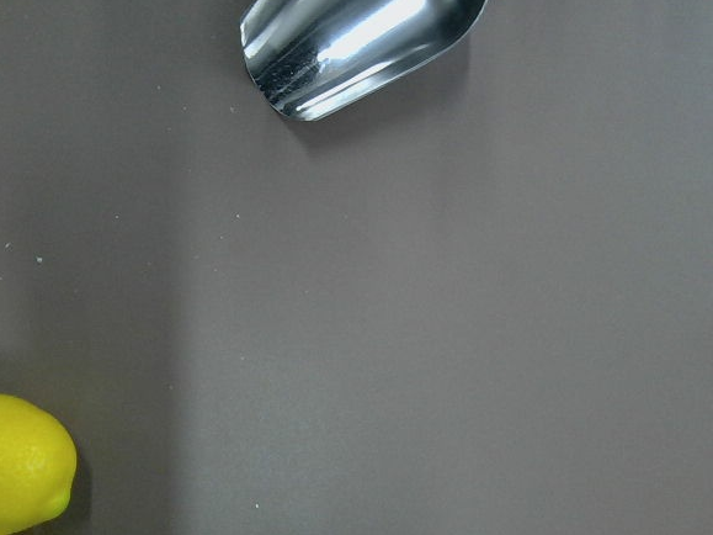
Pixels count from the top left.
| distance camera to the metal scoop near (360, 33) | 319 mm |
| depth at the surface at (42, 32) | 325 mm |
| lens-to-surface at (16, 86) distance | 326 mm |
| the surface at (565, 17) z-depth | 353 mm |
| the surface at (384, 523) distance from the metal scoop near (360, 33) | 301 mm |
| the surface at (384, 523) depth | 370 mm |
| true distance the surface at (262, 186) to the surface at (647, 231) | 247 mm |
